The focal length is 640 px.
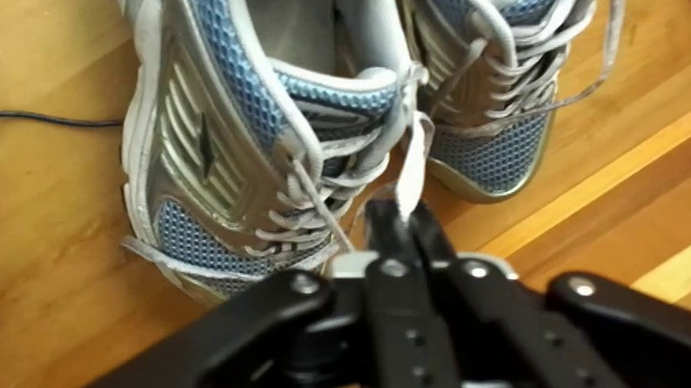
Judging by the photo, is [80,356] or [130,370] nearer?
[130,370]

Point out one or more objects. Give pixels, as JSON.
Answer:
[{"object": "shoe", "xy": [191, 145]}]

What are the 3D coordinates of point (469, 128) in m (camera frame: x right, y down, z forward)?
(0.060, -0.033, 0.323)

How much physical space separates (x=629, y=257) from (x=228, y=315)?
0.432m

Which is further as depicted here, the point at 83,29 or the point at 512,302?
the point at 83,29

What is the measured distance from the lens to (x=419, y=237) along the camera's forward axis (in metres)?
0.149

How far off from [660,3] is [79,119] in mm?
357

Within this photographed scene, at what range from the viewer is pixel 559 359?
9.7 centimetres

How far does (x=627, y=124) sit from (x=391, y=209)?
14.25 inches

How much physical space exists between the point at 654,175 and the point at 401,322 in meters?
0.437

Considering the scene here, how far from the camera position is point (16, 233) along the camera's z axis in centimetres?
33.2

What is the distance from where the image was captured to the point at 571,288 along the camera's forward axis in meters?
0.125

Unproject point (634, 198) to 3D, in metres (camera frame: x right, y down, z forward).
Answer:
(0.208, 0.003, 0.490)

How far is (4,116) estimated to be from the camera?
295 millimetres

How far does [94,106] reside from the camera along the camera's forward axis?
310 mm

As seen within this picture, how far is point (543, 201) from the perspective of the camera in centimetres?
47.8

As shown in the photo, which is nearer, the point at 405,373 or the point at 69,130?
the point at 405,373

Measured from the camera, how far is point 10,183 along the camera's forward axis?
31.5cm
